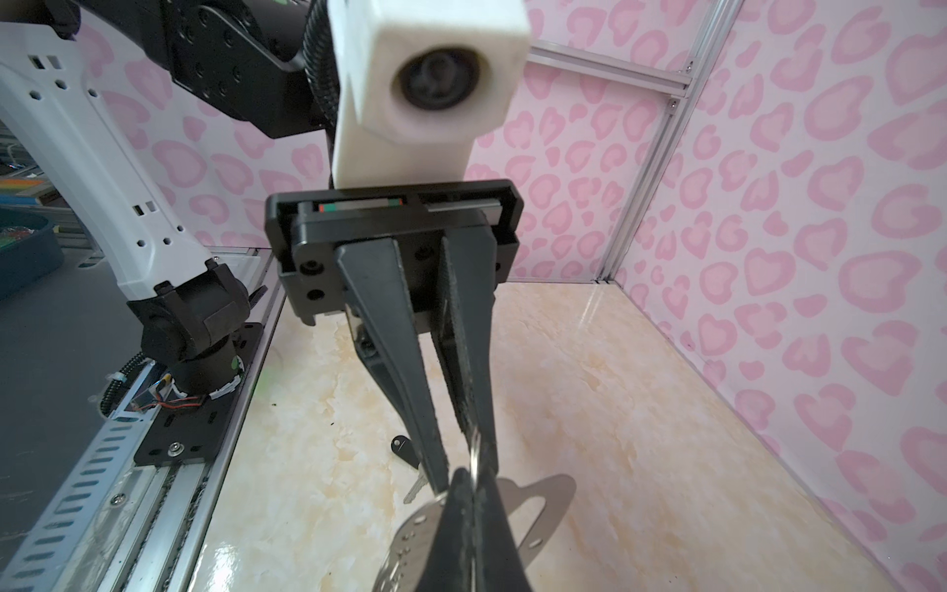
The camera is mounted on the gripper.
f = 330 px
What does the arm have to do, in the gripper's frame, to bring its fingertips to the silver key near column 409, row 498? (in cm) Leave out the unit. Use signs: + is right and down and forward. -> [-6.2, 24.8, 16.3]
